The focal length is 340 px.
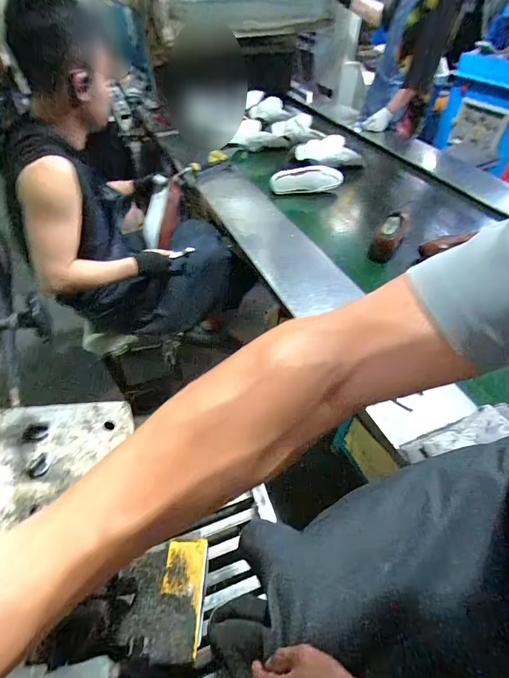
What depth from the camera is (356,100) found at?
2.28m

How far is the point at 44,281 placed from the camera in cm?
82.9

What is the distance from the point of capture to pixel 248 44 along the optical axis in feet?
7.16

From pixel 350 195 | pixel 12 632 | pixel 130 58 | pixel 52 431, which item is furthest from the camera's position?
pixel 130 58

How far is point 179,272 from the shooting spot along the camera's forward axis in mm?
1121

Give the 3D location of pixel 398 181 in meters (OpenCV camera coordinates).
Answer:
(0.688, -0.754, 1.630)

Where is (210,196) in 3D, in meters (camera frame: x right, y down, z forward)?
(-0.204, -0.667, 1.590)

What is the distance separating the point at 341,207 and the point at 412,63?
3.443ft

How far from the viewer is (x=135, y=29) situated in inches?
61.84

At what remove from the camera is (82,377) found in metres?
1.26

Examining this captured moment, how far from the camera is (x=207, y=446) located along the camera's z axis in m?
0.20

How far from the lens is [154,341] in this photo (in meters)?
1.22

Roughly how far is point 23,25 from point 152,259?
0.56 m

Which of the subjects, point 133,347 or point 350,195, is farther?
point 350,195

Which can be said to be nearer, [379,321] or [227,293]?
[379,321]

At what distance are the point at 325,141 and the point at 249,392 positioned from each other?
1.79 m

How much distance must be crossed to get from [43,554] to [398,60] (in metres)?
2.55

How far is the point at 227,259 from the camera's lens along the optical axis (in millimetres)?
1189

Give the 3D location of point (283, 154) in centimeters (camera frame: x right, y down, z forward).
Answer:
(14.4, -92.2, 170.1)

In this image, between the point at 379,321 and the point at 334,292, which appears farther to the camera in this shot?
the point at 334,292

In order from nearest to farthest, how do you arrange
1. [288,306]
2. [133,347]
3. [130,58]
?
[288,306], [133,347], [130,58]

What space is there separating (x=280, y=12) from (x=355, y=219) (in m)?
1.42

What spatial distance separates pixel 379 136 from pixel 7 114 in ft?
6.33
